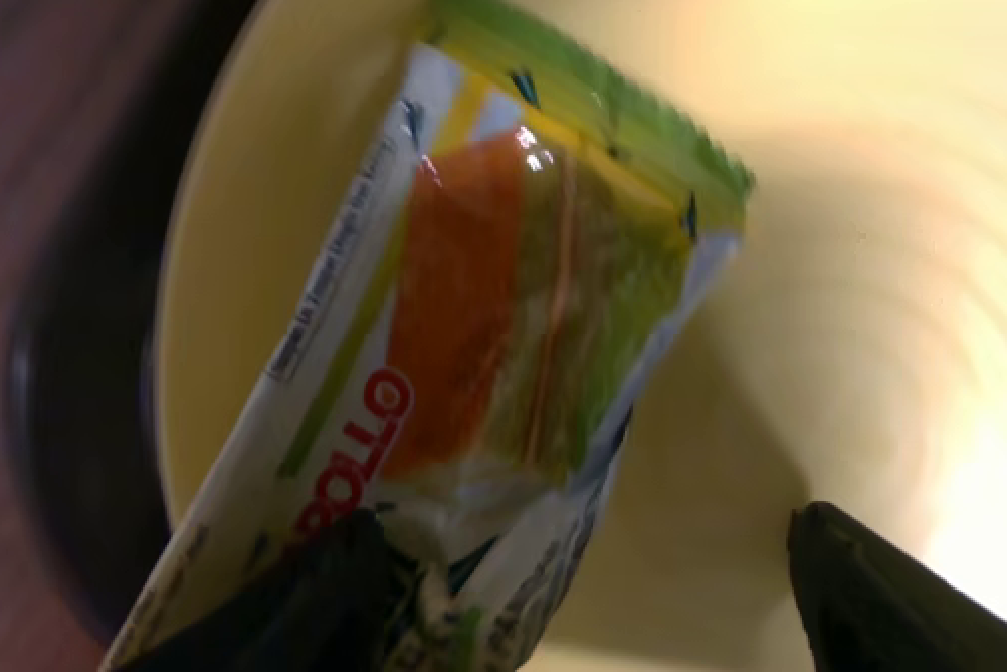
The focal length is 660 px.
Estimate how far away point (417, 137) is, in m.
0.088
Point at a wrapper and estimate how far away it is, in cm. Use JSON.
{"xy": [533, 236], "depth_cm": 9.0}
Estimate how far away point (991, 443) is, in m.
0.091
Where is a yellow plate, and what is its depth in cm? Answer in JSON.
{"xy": [941, 369], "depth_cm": 9.1}
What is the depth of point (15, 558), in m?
0.133
